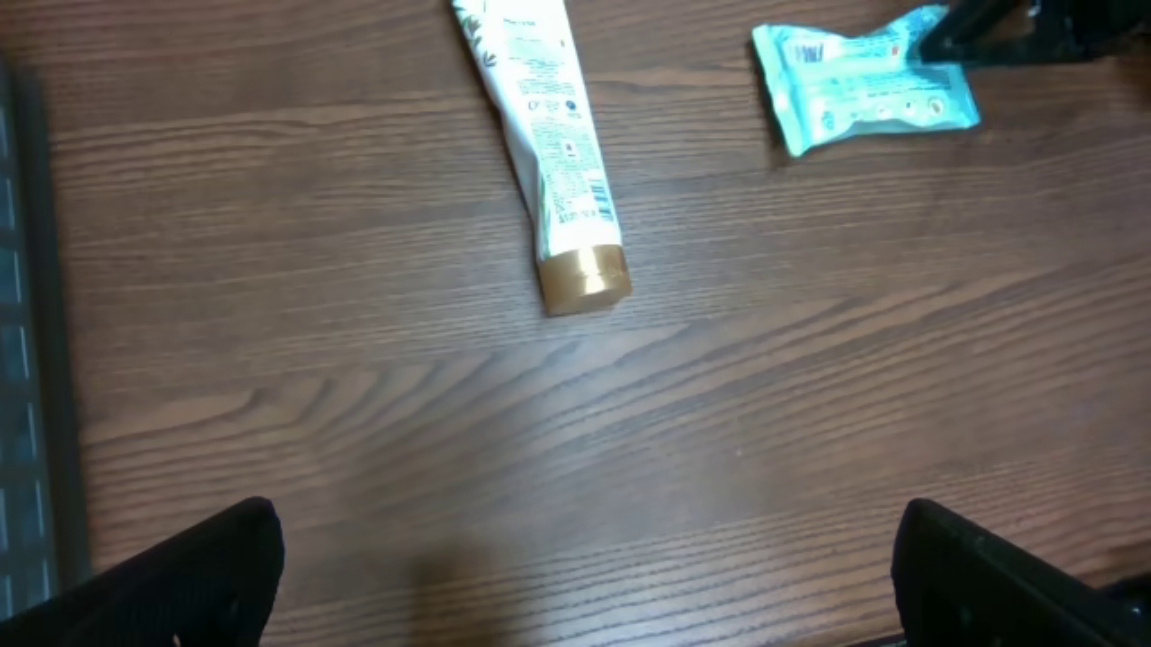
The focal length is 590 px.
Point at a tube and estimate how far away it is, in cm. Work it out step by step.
Pixel: (517, 29)
Edges: (513, 159), (594, 134)
Span in the image = √((594 - 513)² + (159 - 134)²) = 85 px
Actual span ≈ 4.7 cm
Distance = focal length · actual span / span in the image = 590 · 4.7 / 85 = 32.6 cm
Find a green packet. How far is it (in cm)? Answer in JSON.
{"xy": [853, 87], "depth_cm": 35.7}
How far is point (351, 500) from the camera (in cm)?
32.7
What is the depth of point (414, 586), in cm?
32.7
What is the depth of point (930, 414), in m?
0.368
